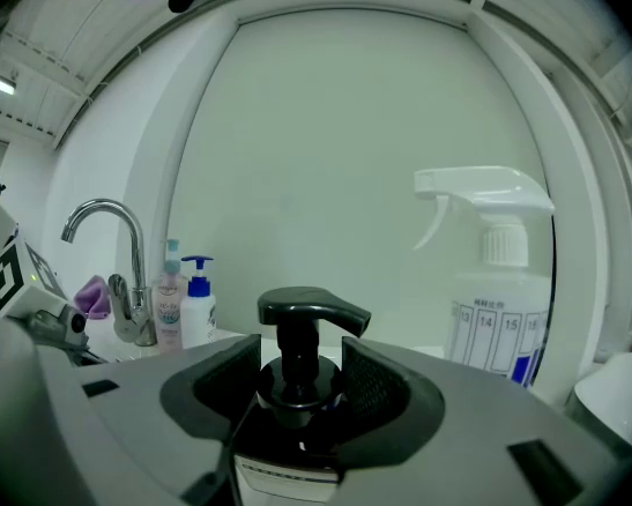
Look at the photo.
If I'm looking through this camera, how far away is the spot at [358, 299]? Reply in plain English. Depth: 44.3 centimeters.
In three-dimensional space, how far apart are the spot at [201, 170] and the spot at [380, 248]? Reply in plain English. 63.1 centimeters or so.
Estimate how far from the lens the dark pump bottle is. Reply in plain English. It's 8.1 centimeters away.
